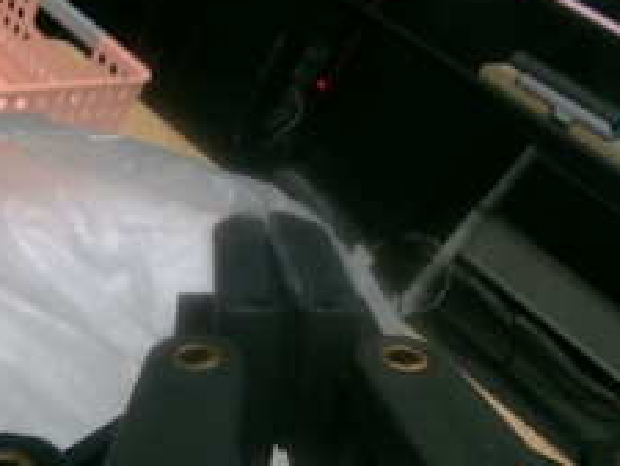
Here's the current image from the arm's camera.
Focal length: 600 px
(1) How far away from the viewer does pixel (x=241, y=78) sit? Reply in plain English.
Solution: The depth of pixel (x=241, y=78) is 168.9 centimeters.
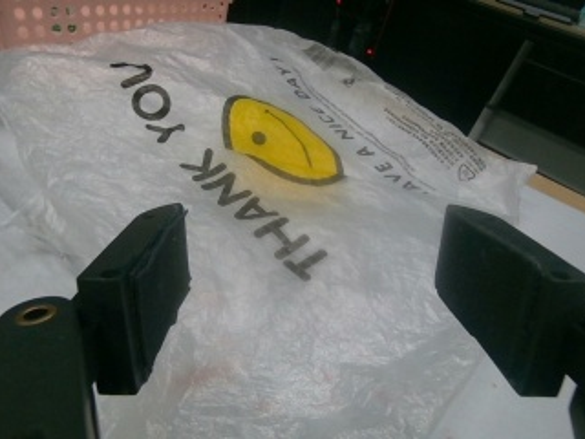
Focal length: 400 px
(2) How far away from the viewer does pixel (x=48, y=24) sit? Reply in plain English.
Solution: The depth of pixel (x=48, y=24) is 35.9 centimeters.
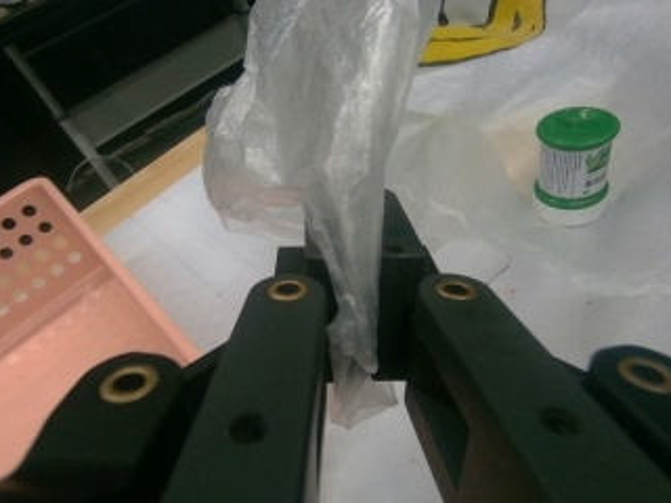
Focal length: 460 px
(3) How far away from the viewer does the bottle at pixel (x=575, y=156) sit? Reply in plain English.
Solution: The depth of the bottle at pixel (x=575, y=156) is 24.3 centimeters.
